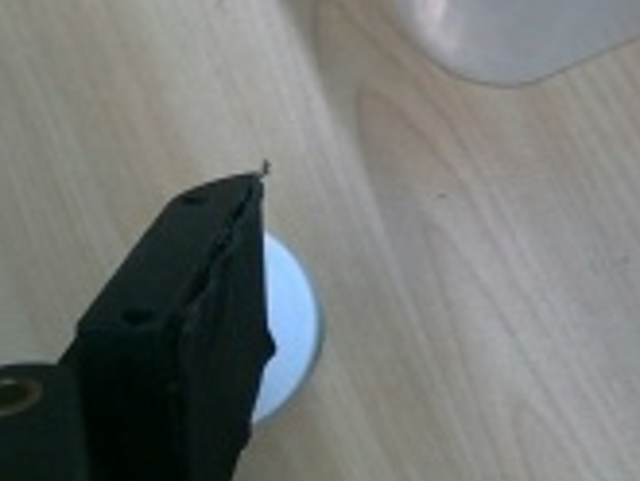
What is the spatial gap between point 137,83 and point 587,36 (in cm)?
11.8

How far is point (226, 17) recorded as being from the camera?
0.731 ft

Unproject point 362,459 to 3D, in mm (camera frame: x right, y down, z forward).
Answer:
(11, 53, 208)

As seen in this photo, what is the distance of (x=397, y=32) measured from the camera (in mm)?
221

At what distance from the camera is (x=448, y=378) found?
0.209 meters

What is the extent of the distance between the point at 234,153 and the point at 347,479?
0.085 metres

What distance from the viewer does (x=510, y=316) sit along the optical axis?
0.211 metres

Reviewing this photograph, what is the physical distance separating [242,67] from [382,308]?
72 mm

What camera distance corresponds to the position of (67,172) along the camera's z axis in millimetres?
219

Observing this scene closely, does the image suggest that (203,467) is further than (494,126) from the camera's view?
No

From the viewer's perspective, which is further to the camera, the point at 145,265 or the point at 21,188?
the point at 21,188

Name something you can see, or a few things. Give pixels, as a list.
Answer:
- bottle [292,335]

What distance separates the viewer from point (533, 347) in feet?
0.687

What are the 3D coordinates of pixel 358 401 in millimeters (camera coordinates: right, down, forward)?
(10, 39, 210)

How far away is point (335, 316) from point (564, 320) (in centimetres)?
5.8

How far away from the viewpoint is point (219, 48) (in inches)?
8.74

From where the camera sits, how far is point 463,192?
215 mm
